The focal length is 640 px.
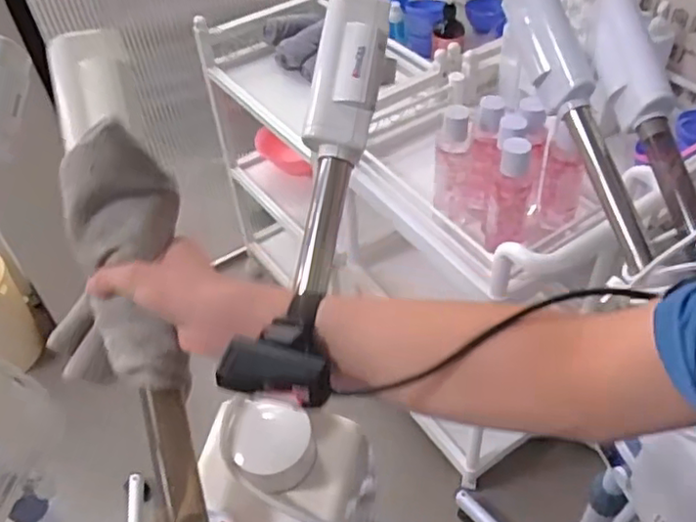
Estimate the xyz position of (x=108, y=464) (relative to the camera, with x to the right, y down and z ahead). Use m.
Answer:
(-0.404, 0.346, 1.109)

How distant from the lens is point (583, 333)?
1.204 ft

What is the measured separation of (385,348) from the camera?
1.365 ft

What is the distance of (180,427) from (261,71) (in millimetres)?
1148

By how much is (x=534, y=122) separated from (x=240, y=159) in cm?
92.9

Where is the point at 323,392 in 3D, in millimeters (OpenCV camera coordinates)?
(-16, 84, 410)

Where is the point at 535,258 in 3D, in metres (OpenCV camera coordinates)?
(0.265, -0.003, 0.899)

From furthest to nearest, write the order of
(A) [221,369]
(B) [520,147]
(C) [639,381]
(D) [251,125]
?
(D) [251,125] > (B) [520,147] > (A) [221,369] > (C) [639,381]

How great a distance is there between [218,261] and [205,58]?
0.677m

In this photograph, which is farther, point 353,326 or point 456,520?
point 456,520

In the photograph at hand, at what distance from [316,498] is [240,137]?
127.9 cm

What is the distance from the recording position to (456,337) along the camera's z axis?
0.400m

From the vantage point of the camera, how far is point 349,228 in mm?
1494

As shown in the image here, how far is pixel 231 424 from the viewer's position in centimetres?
54.1

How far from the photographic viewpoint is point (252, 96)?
1.461 meters

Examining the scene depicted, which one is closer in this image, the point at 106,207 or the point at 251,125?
the point at 106,207

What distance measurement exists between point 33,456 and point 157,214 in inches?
20.61

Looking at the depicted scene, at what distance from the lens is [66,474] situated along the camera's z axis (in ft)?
3.484

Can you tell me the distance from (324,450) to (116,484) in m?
0.720

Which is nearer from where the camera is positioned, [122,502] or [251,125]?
[122,502]

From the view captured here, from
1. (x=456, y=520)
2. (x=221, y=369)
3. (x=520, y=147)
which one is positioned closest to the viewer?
(x=221, y=369)

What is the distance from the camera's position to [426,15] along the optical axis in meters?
1.494

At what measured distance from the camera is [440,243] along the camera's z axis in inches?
41.71
